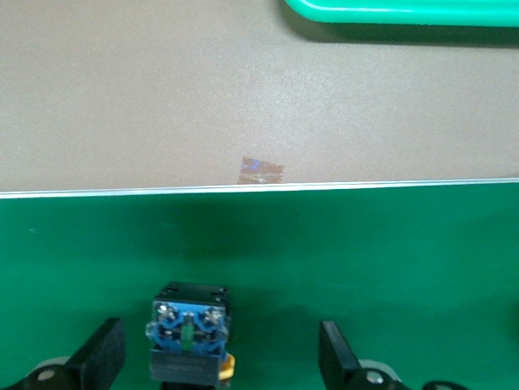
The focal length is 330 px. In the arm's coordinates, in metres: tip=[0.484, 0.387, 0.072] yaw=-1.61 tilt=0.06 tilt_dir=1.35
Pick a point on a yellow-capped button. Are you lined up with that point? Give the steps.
Yellow-capped button: at (189, 338)
Where the gripper would land: (224, 328)
Gap right in the image ≈ -0.014 m
Gap up in the image ≈ 0.005 m (measured parallel to the ground, though from here the point appears below the landing spot)
Image right, in the arm's axes = (cos(yaw), sin(yaw)) = (cos(-1.61), sin(-1.61)) = (-0.039, -0.999)
Image up, in the arm's axes = (-sin(yaw), cos(yaw)) = (0.999, -0.039)
Move = gap right × image right + gap up × image up = -0.014 × (-0.039, -0.999) + 0.005 × (0.999, -0.039) = (0.006, 0.014) m
Target = tip + move = (0.484, 0.387) + (0.006, 0.014) = (0.490, 0.401) m
Length of the move = √(0.006² + 0.014²) = 0.015 m
Lined up (within 0.02 m)? 0.015 < 0.02, so yes
